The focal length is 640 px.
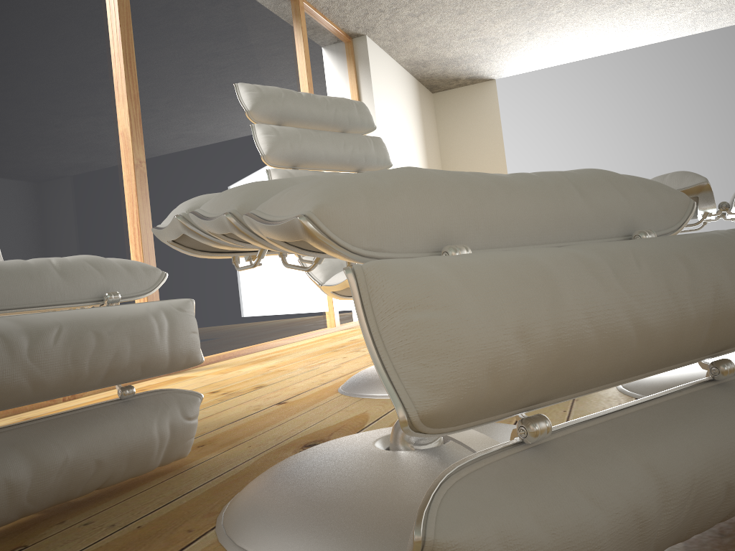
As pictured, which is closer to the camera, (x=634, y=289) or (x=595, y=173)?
(x=634, y=289)

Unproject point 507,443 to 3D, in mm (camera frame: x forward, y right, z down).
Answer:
(503, 111, 148)

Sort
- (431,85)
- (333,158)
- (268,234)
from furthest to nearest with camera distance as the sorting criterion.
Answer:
(431,85), (333,158), (268,234)

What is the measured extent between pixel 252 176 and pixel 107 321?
111 inches

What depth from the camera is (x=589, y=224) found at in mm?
693

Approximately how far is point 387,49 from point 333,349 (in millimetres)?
3683

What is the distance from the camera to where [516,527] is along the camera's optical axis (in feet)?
1.42

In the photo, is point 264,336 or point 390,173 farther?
point 264,336

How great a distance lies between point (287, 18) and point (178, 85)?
5.05 feet

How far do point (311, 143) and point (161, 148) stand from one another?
1274 millimetres

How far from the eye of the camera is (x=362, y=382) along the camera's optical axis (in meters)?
1.72

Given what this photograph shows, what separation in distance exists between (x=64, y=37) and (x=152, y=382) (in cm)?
142

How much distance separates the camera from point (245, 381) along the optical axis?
2271mm

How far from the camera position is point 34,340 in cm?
87

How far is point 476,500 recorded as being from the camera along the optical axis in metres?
0.44

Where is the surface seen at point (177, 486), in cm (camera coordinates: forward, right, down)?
(102, -30, 37)

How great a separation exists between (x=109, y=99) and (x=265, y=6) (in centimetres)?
179

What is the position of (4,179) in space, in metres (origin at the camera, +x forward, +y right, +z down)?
(2.20, -1.25, -0.27)

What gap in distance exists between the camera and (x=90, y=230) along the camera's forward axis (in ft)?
8.29

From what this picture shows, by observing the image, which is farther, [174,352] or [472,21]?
[472,21]

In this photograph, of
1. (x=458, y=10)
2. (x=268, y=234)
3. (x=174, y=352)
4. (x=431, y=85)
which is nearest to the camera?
(x=268, y=234)

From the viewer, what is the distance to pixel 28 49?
7.74 feet

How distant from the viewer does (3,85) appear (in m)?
2.24
